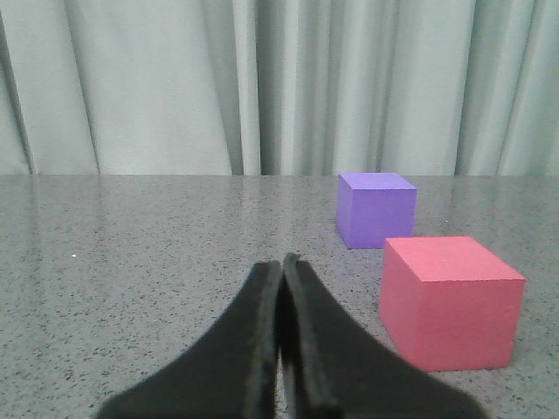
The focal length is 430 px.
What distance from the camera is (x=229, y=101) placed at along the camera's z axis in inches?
25.48

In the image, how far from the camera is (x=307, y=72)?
2.093 feet

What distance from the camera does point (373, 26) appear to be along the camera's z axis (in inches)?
24.32

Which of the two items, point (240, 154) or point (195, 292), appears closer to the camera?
point (195, 292)

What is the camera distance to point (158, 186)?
59.5cm

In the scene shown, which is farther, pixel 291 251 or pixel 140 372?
pixel 291 251

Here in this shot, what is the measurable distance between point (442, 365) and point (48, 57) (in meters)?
0.60

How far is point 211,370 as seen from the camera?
0.215 ft

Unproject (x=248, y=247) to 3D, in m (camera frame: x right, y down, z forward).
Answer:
(-0.030, 0.055, 0.407)

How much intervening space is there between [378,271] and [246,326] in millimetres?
301

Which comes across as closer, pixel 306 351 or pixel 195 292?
pixel 306 351

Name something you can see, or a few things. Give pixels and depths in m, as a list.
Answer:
- pink-red cube (450, 301): 0.237 m
- purple cube (376, 207): 0.398 m

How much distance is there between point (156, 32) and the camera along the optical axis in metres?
0.60

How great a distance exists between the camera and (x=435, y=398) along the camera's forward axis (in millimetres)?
58

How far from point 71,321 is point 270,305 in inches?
9.88

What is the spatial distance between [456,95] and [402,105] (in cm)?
7.8

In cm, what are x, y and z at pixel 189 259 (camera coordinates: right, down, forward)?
(-8.0, 6.2, 38.1)

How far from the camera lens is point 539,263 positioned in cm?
38.9
